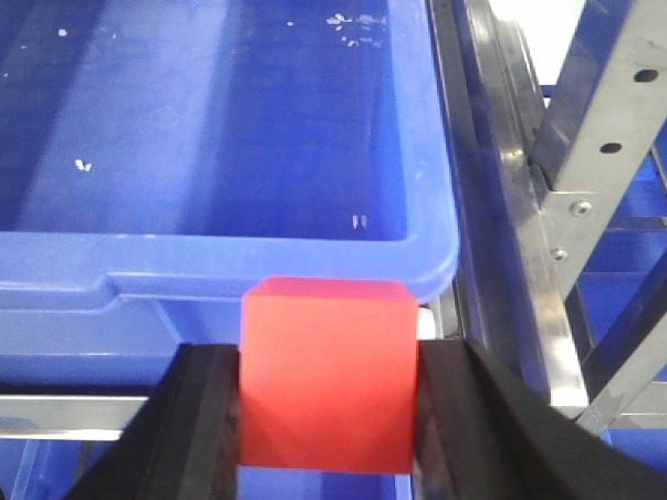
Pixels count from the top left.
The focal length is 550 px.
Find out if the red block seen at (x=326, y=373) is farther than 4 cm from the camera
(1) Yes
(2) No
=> 1
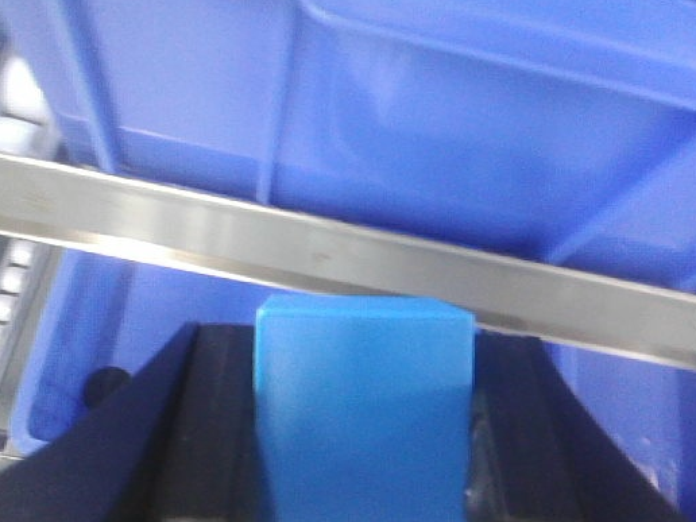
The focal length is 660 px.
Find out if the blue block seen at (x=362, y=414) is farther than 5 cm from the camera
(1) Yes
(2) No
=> 1
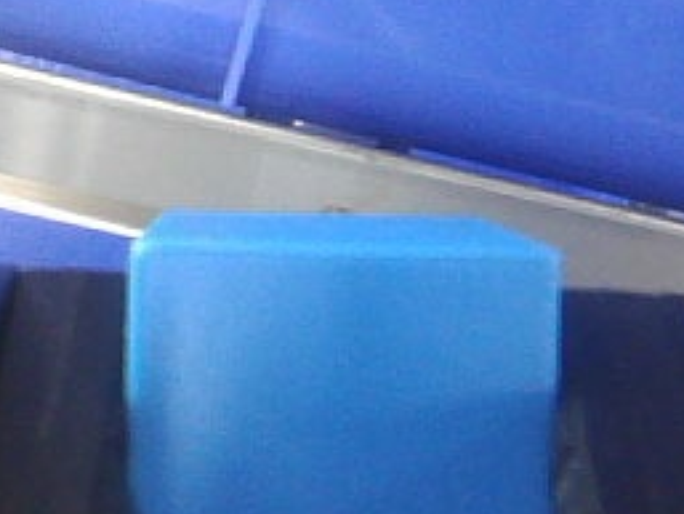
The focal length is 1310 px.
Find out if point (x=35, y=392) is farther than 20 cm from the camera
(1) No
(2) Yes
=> 1
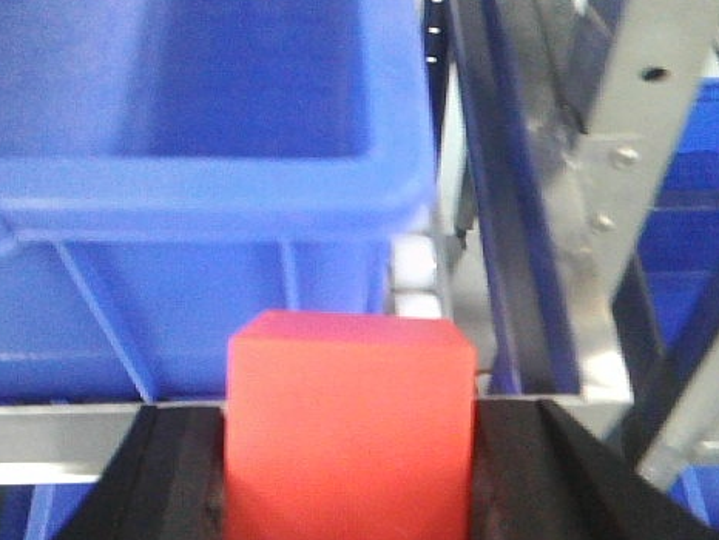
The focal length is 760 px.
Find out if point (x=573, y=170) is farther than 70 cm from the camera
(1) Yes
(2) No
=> 2
